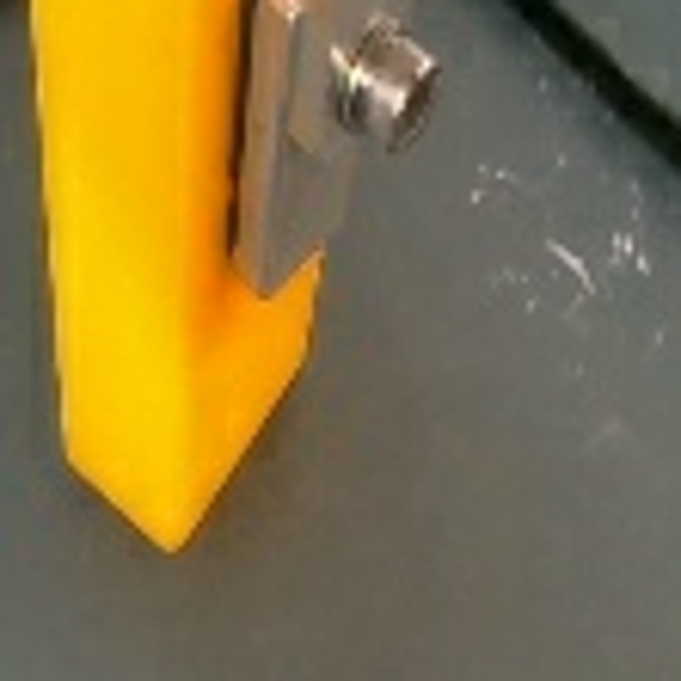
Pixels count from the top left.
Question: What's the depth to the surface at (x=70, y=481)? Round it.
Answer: 18 centimeters.

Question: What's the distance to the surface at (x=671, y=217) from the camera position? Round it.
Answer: 25 centimeters.

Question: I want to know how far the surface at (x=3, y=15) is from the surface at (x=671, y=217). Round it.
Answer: 18 centimeters.

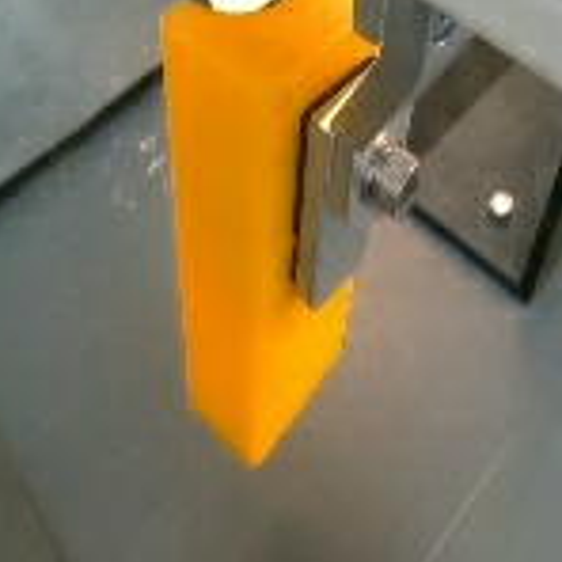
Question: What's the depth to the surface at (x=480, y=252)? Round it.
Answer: 29 centimeters.

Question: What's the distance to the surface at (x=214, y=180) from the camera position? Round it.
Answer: 13 centimeters.

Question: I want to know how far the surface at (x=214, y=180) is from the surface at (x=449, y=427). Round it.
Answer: 16 centimeters.

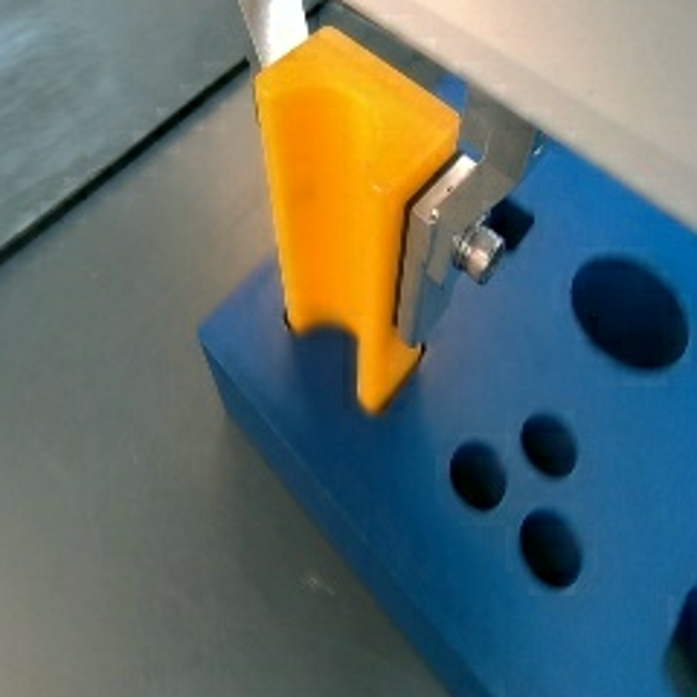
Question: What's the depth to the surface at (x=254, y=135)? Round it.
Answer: 31 centimeters.

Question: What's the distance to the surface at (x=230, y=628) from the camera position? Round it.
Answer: 18 centimeters.

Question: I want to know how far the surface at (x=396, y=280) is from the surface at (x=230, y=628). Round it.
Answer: 13 centimeters.

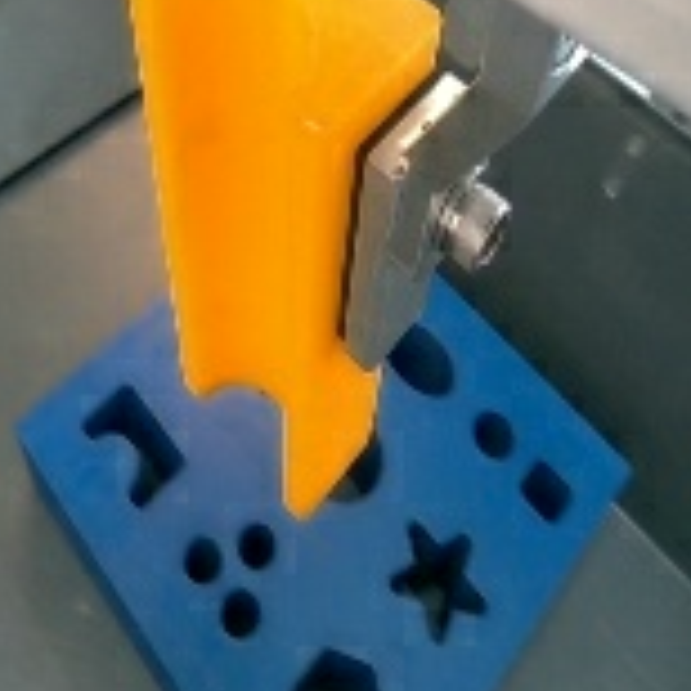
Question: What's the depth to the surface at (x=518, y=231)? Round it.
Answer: 42 centimeters.

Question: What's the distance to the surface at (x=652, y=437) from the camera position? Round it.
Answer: 41 centimeters.

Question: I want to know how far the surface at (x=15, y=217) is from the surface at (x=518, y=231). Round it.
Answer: 33 centimeters.

